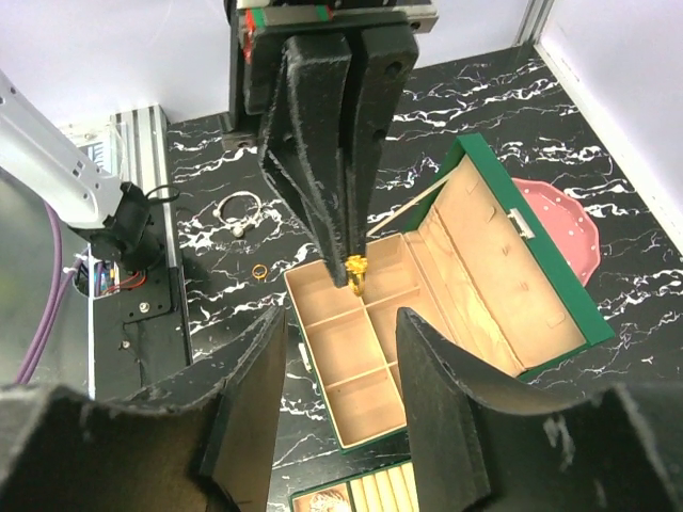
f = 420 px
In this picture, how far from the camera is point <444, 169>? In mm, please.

461 mm.

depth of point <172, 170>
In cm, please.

69 cm or so.

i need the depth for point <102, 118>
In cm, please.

75 cm from the camera.

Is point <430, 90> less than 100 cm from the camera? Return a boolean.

True

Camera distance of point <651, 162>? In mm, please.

It's roughly 641 mm from the lens.

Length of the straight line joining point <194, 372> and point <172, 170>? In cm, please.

Around 68 cm.

